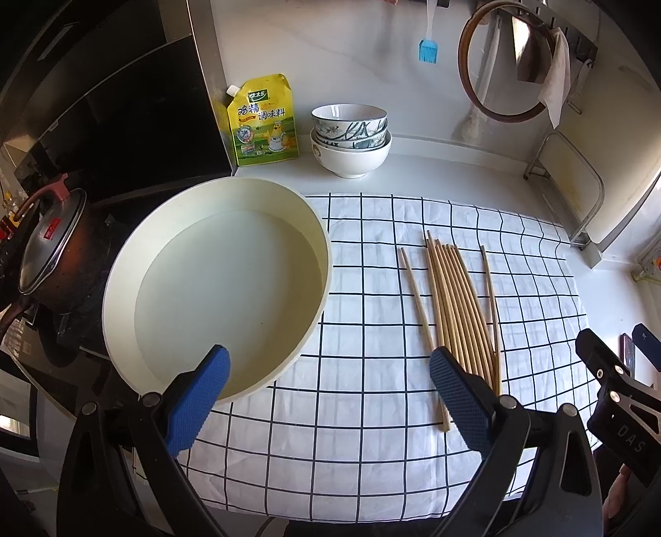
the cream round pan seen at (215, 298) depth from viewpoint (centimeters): 27.9
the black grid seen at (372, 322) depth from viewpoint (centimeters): 28.6
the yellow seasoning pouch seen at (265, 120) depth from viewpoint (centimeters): 39.6
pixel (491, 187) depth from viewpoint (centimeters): 42.3
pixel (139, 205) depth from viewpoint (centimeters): 42.6
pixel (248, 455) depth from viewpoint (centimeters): 20.7
